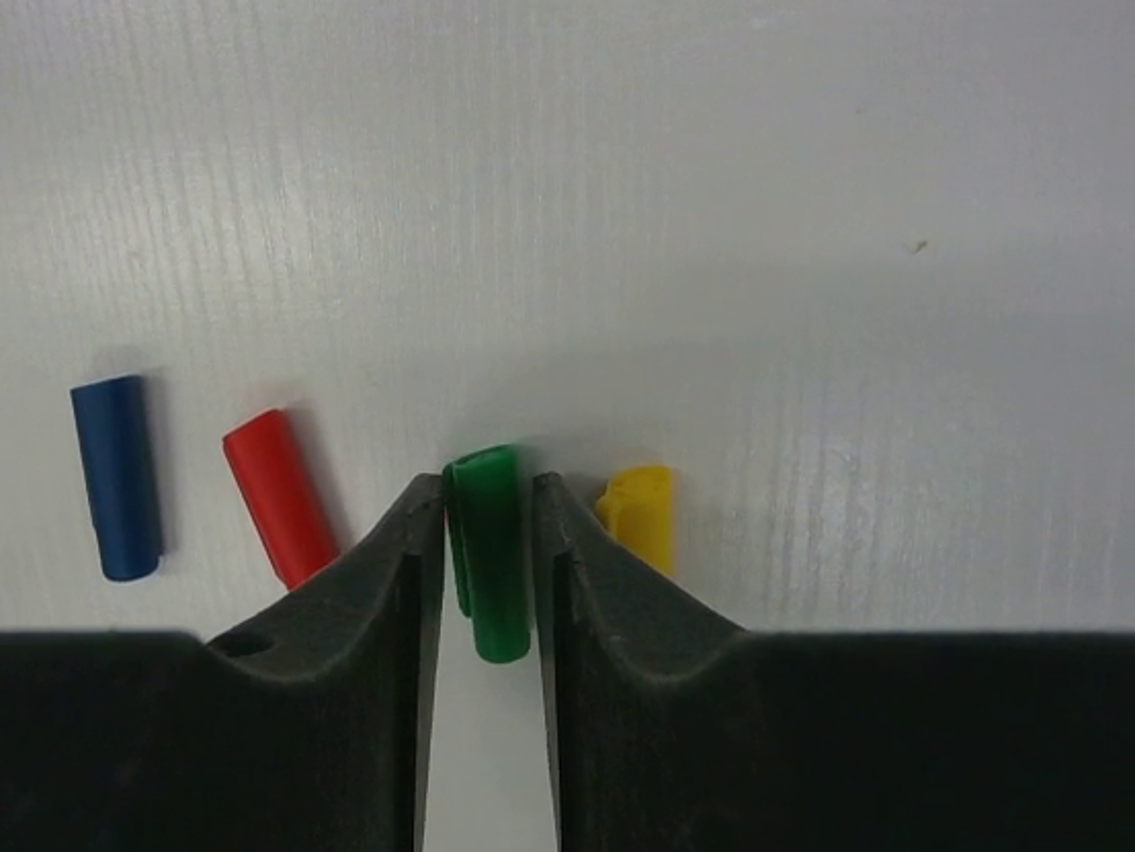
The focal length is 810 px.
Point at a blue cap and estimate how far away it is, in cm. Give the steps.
Position in the image: (107, 406)
Edge pixels: (105, 381), (138, 577)
Apparent size = √((138 - 105)² + (577 - 381)²) = 199 px
True size ≈ 4.0 cm
Depth = focal length · true size / apparent size = 810 · 4.0 / 199 = 16.3 cm
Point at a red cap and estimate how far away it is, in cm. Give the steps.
Position in the image: (263, 455)
Edge pixels: (251, 512), (309, 487)
Apparent size = √((309 - 251)² + (512 - 487)²) = 63 px
True size ≈ 1.2 cm
Depth = focal length · true size / apparent size = 810 · 1.2 / 63 = 15.4 cm
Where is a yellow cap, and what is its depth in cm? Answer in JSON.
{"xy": [632, 508], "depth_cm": 14.2}
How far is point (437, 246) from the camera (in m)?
0.141
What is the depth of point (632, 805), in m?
0.057
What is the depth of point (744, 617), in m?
0.152
